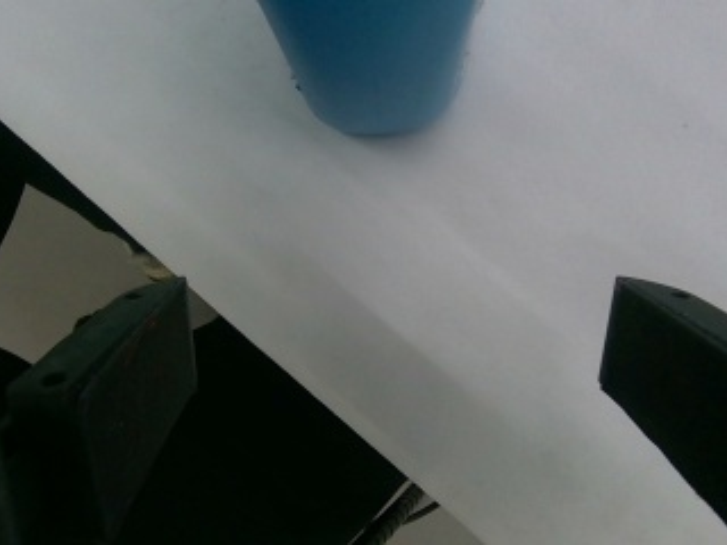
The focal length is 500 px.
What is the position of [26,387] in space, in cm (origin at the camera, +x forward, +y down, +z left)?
(5.9, 1.4, 4.1)

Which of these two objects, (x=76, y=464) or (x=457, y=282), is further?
(x=457, y=282)

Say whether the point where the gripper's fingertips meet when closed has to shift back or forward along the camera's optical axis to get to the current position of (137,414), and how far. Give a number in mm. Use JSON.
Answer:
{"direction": "back", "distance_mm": 39}

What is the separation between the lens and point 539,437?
0.137 metres

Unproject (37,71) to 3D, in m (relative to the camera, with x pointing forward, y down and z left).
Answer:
(0.150, -0.063, 0.102)

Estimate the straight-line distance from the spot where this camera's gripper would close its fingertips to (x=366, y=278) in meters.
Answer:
0.030

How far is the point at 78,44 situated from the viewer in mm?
149

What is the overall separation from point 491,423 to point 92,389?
107mm

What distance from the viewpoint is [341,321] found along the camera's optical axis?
142 millimetres

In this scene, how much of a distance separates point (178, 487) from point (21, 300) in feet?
2.583

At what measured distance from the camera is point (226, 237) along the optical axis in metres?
0.145

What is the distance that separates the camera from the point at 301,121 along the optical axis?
143mm

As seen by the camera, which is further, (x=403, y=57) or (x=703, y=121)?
(x=703, y=121)

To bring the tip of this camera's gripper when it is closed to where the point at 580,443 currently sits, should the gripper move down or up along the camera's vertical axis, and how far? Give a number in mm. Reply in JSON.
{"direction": "down", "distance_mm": 41}

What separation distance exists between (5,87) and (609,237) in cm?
18.7

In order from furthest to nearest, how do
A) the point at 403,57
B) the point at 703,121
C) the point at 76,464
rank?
1. the point at 703,121
2. the point at 403,57
3. the point at 76,464

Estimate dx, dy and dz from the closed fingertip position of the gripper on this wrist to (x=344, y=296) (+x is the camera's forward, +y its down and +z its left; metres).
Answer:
(0.029, 0.000, 0.012)

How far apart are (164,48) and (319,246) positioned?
7.6 cm

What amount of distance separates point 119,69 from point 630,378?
158 mm

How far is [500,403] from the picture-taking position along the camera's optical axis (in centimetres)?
13.8

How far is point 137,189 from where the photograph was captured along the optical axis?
0.147 meters

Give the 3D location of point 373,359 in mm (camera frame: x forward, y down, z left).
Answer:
(141, 25, -3)

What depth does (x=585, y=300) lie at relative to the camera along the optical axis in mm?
136

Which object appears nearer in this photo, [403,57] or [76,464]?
[76,464]

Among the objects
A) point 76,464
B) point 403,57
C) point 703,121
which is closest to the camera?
point 76,464

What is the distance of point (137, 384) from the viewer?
74 millimetres

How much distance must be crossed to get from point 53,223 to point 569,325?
904 mm
